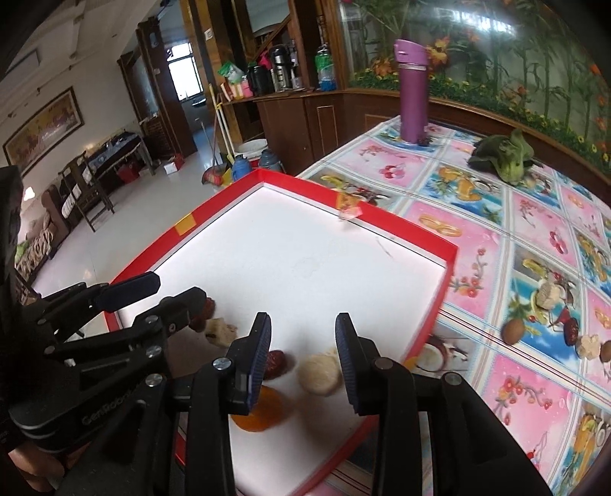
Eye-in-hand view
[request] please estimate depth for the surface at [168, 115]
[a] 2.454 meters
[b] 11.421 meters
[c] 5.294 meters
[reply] [a] 2.454 meters
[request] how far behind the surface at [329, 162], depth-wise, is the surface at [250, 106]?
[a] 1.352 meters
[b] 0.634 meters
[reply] [a] 1.352 meters
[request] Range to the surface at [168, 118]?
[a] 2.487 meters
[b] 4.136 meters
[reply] [a] 2.487 meters
